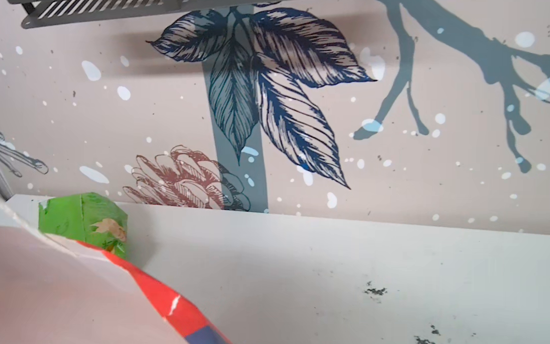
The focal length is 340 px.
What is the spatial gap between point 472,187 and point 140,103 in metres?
0.543

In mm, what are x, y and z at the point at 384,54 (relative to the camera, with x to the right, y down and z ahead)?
(139, -139, 477)

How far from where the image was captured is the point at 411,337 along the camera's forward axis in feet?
1.300

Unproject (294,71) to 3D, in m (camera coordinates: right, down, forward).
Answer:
(0.025, -0.130, 0.510)

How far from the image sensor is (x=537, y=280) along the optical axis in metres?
0.456

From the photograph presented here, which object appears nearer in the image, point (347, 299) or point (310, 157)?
point (347, 299)

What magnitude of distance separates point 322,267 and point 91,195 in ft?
1.256

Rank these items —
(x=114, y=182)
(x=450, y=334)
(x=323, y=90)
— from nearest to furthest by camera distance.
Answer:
(x=450, y=334) < (x=323, y=90) < (x=114, y=182)

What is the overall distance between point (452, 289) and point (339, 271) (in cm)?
14.4

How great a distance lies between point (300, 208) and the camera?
611mm

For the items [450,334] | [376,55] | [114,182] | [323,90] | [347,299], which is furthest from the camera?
[114,182]

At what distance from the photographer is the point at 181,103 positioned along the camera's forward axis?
0.566 metres

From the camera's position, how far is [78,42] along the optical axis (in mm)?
548

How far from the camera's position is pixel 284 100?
0.531 meters

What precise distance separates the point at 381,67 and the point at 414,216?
0.762 ft

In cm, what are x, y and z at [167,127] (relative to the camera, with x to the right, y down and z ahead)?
(-19.0, -6.9, 59.2)

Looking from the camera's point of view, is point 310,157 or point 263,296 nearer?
point 263,296

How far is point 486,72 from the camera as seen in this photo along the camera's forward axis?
1.520ft

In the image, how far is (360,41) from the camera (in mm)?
476

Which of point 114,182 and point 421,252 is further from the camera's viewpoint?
point 114,182

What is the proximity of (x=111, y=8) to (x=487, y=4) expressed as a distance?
0.413 meters

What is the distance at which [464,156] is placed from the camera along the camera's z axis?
0.516 metres

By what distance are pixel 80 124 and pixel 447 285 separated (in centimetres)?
65.8
